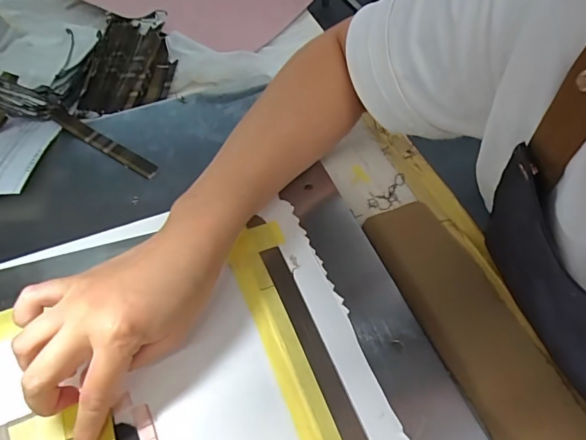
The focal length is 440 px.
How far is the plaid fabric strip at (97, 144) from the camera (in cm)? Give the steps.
Opposite edges: (48, 108), (154, 175)
Actual size ≈ 12.4 cm
Size in pixels = √((154 − 48)² + (175 − 108)²) = 125 px
Distance = focal length × actual size / size in pixels = 440 × 12.4 / 125 = 43.6 cm
